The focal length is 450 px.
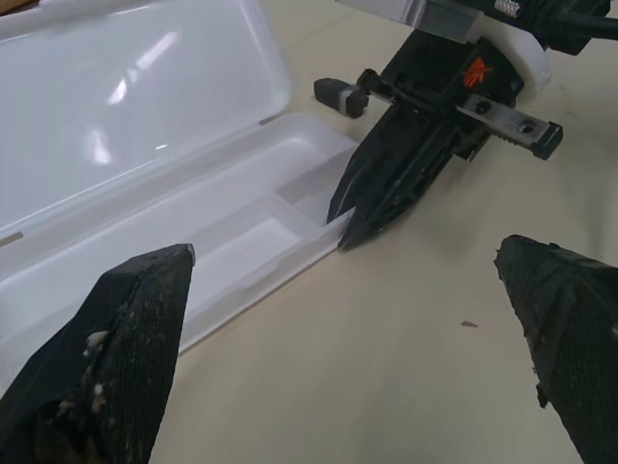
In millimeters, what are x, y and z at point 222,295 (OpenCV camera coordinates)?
(-35, 26, 187)

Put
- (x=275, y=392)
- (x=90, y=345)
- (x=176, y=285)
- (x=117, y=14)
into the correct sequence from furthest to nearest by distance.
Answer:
(x=117, y=14) > (x=275, y=392) > (x=176, y=285) > (x=90, y=345)

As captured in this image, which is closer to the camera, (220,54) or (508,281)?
(508,281)

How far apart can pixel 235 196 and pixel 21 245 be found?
0.355ft

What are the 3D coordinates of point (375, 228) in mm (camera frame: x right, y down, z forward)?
(33, -2, 221)

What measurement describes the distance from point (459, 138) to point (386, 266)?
6.8 centimetres

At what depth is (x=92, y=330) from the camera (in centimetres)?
6.5

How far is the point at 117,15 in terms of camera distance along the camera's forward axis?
0.793 feet

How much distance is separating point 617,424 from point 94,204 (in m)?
0.234

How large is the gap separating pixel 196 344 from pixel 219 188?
101mm

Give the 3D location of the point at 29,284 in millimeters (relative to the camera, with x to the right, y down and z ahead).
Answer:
(-132, 25, 211)

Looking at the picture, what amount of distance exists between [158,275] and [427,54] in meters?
0.163

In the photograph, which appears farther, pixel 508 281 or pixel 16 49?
pixel 16 49

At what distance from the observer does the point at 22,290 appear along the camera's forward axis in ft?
0.687

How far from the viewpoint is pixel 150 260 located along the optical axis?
0.087 m

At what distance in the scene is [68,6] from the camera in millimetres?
222

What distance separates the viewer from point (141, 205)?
246mm

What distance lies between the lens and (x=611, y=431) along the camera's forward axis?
6.7 cm

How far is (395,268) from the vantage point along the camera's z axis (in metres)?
0.215

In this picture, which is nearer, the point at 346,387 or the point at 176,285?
the point at 176,285

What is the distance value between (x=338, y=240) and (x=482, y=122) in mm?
84

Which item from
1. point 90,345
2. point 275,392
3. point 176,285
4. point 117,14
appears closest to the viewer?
point 90,345

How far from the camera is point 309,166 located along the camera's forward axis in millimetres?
271
